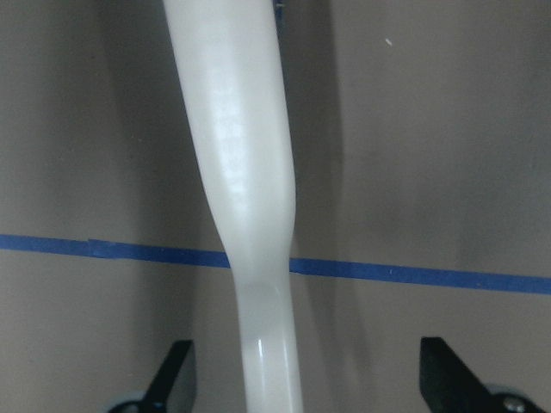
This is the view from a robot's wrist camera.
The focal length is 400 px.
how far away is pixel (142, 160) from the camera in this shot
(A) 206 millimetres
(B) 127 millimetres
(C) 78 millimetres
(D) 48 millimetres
A
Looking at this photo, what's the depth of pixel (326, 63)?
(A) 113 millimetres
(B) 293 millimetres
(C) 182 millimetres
C
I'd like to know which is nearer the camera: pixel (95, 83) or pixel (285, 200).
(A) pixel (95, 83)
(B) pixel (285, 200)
B
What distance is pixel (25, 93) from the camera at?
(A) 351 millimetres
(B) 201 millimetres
B
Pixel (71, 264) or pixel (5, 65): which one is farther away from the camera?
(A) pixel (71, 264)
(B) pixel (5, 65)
A
